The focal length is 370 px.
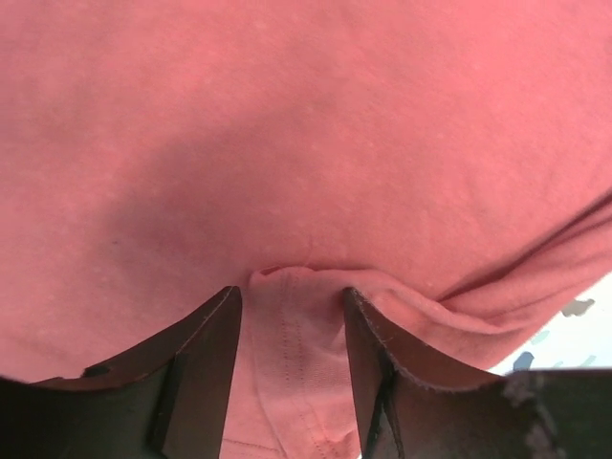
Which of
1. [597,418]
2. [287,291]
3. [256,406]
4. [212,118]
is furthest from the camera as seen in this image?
[256,406]

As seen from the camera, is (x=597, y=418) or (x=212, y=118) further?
(x=212, y=118)

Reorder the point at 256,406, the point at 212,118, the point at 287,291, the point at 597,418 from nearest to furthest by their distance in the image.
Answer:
the point at 597,418 → the point at 212,118 → the point at 287,291 → the point at 256,406

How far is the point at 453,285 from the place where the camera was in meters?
0.175

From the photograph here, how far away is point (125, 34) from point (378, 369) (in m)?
0.125

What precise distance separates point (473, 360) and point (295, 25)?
0.163 metres

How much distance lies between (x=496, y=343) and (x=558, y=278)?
40mm

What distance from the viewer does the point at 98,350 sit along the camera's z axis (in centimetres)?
15.7

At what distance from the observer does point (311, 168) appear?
144 mm

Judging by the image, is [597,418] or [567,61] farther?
[567,61]

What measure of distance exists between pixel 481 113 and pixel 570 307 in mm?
119

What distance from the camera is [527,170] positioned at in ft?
0.522

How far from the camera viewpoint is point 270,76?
0.130 meters

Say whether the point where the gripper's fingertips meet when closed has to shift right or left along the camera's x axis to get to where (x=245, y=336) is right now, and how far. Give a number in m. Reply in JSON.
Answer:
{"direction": "left", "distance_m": 0.021}

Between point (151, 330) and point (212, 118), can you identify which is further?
point (151, 330)

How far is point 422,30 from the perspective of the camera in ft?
0.433

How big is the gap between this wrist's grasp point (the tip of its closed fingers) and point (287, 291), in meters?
0.005

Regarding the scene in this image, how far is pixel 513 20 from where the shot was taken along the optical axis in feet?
0.445

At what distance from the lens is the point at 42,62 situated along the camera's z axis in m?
0.117

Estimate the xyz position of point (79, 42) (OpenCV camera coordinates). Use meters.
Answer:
(-0.074, -0.060, 0.117)

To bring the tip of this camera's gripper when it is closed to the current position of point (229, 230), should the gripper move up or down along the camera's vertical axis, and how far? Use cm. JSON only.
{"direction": "up", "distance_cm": 2.5}

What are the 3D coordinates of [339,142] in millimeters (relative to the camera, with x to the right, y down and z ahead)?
(11, -34, 142)

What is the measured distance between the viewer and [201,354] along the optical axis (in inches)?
3.57

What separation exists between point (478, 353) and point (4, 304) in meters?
0.203

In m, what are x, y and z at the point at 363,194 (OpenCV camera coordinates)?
(0.021, -0.015, 0.151)

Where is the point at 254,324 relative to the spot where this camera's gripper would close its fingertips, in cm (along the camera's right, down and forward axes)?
(-1.6, 1.5, 1.1)

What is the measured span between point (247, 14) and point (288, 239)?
8.2 centimetres
